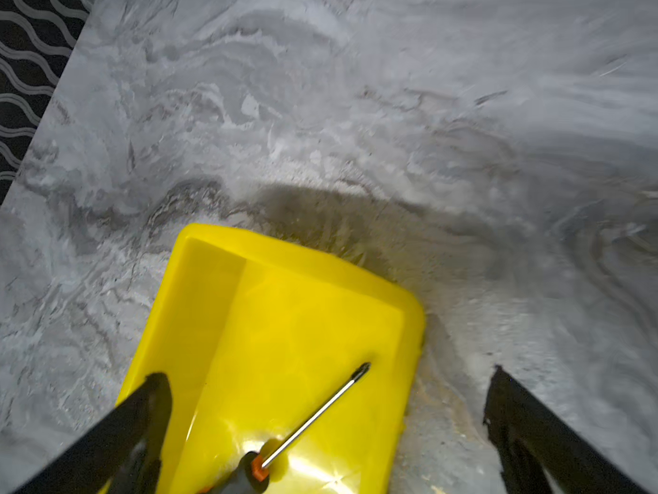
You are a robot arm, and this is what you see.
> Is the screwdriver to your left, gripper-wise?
Yes.
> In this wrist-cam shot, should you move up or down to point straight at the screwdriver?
down
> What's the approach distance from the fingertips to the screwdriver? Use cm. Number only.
5.2
